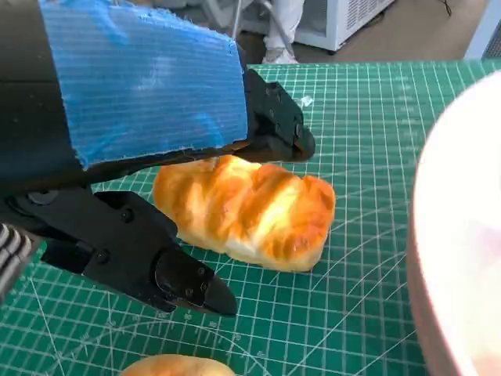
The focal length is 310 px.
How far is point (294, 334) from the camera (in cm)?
16.7
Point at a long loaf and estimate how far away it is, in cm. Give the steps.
Position in the image: (249, 211)
Opposite edges: (154, 180), (328, 234)
Size in pixels = √((328 − 154)² + (234 − 180)²) = 182 px
Real size ≈ 10.9 cm
Distance from the camera = focal length × real size ÷ size in pixels = 310 × 10.9 ÷ 182 = 18.6 cm
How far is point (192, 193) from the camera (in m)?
0.179
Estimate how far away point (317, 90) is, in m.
0.290
